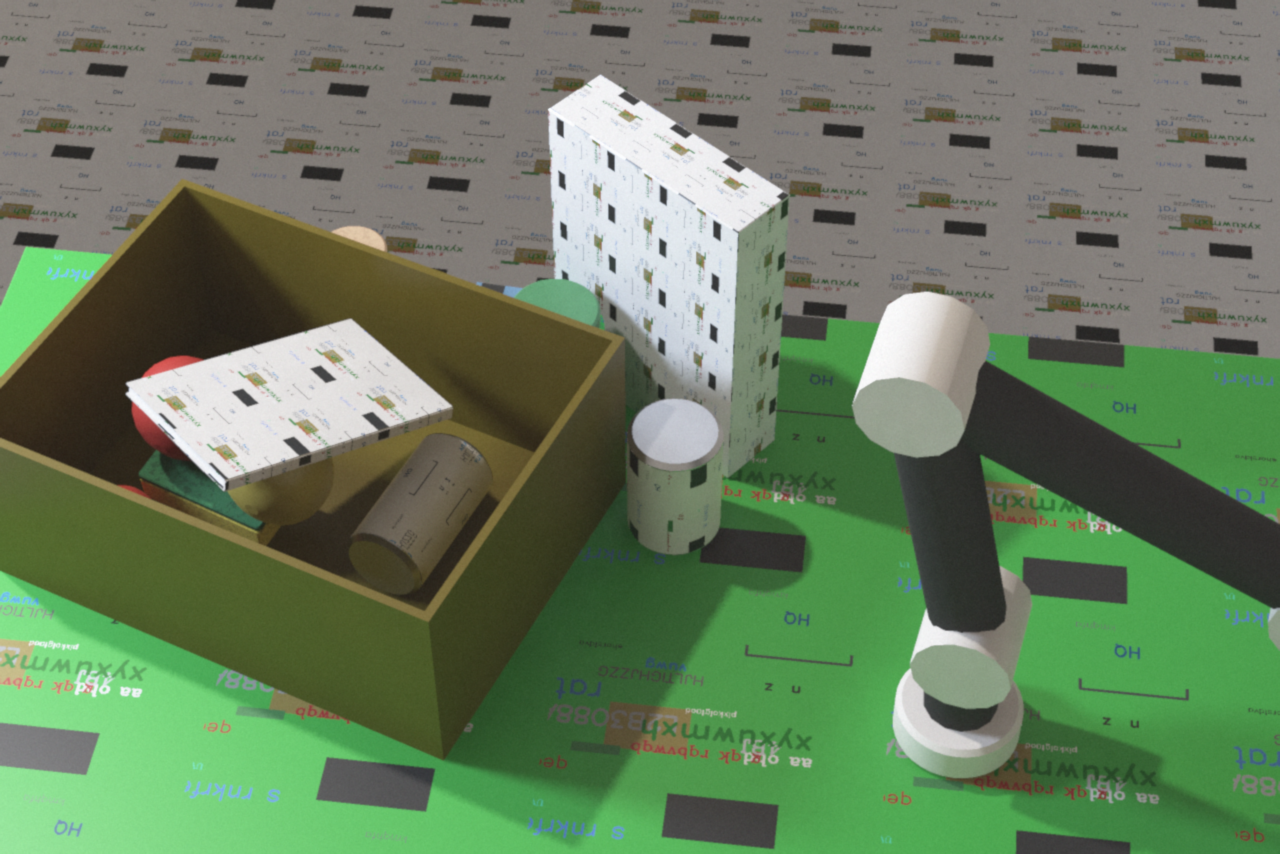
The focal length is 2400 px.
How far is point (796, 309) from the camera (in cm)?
332.8
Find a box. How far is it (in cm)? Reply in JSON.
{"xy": [673, 258], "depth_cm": 182.4}
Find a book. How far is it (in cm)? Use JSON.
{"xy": [287, 403], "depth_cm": 179.5}
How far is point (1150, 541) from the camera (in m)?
1.631
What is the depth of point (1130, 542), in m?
1.906
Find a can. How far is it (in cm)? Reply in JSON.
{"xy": [420, 514], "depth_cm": 184.0}
